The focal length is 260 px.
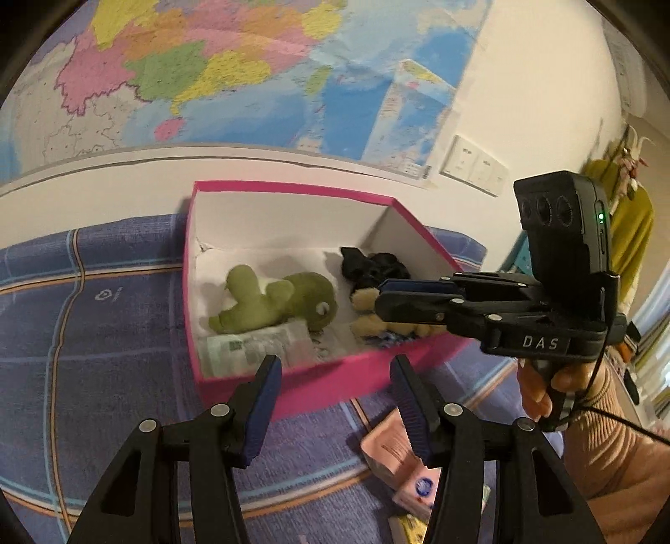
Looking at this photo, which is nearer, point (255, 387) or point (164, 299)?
point (255, 387)

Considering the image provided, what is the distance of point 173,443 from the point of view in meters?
0.060

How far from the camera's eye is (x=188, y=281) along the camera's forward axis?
157 millimetres

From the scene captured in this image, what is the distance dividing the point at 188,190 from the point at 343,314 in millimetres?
256

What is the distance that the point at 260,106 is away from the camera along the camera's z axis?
236 mm

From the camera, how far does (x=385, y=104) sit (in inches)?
11.43

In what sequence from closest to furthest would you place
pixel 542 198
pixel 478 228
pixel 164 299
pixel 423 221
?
pixel 542 198
pixel 164 299
pixel 423 221
pixel 478 228

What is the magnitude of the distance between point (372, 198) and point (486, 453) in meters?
0.356

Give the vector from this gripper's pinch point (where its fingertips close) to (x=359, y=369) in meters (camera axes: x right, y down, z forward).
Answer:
(0.016, 0.018, 0.043)

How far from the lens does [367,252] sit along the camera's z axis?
17.09 inches

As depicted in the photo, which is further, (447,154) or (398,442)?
(447,154)

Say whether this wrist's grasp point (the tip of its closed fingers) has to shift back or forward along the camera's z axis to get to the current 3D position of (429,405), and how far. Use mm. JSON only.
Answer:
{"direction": "back", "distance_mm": 53}

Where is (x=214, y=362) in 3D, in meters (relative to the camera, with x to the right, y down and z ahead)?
(-0.107, 0.060, 0.204)

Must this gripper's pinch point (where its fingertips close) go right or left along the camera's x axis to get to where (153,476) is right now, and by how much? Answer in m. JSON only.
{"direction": "left", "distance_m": 0.049}

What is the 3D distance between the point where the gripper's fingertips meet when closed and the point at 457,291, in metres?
0.101

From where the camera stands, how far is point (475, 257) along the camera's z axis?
62.0 cm

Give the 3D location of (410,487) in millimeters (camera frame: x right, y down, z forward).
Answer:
(58, 150, 152)

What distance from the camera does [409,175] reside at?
40.6 cm

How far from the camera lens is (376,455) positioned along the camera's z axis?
190 mm

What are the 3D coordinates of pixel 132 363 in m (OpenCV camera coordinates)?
(-0.197, 0.067, 0.185)

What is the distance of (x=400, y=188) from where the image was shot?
42.1 centimetres

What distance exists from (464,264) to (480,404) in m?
0.414

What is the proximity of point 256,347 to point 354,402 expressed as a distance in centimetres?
11.2

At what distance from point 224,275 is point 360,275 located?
0.575 feet

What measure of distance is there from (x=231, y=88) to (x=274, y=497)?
0.404m

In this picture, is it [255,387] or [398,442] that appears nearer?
[255,387]

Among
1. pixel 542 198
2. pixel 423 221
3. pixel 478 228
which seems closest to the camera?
pixel 542 198
